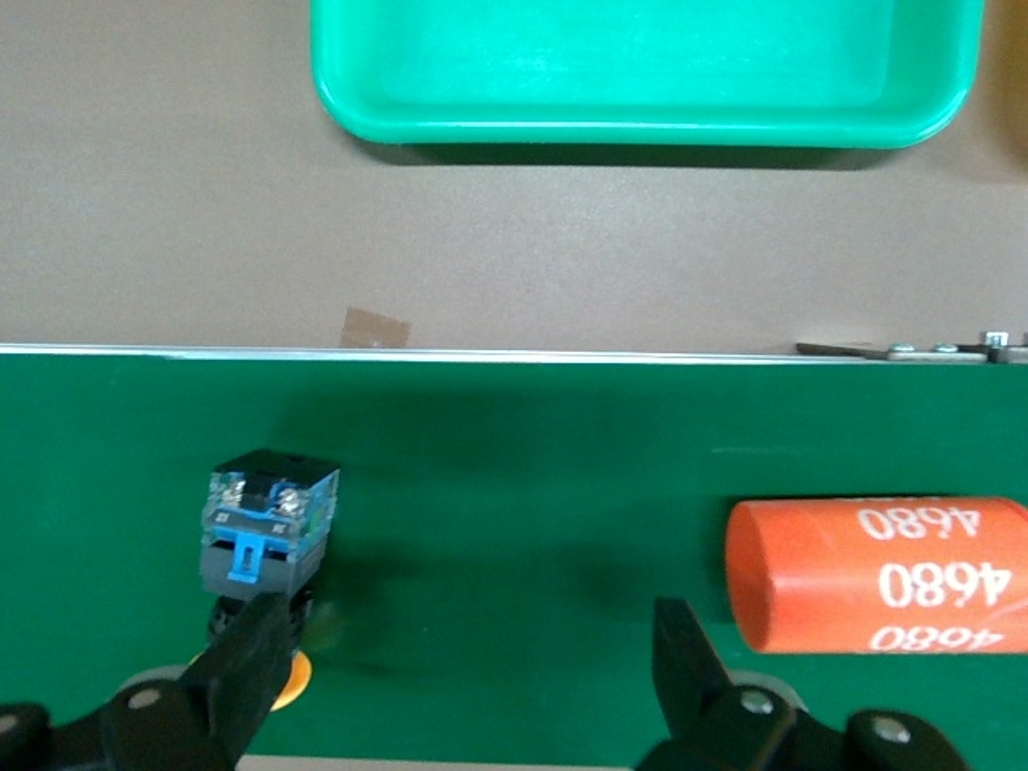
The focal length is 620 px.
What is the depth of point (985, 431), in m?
0.203
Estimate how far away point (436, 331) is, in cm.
27.5
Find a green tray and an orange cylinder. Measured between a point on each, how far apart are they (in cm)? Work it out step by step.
Green tray: at (815, 73), depth ≈ 25.4 cm
Orange cylinder: at (855, 574), depth ≈ 17.7 cm
Gap across the image ≈ 18.5 cm
Depth gap = 25.4 - 17.7 = 7.7 cm
Straight-line distance = √(gap across the image² + depth gap²) = √(18.5² + 7.7²) = 20.0 cm
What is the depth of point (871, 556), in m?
0.179
